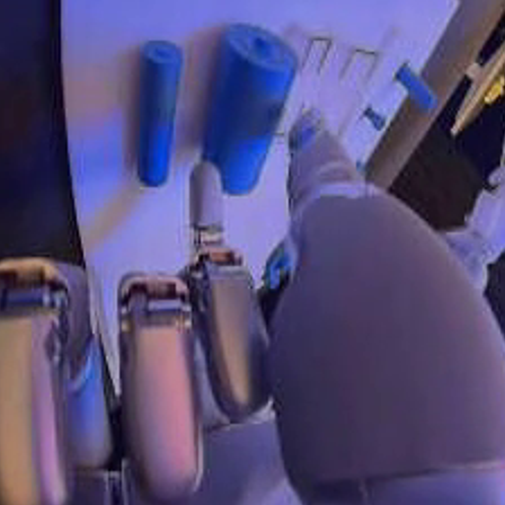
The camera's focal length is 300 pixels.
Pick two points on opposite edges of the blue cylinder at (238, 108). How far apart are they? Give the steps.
Actual span ≈ 3.1 cm
Edges: (209, 99), (278, 122)
Apparent span = sqrt((278 - 209)^2 + (122 - 99)^2) = 73 px
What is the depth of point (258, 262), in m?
0.35
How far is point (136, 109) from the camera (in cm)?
11.2
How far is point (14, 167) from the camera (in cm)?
8.5
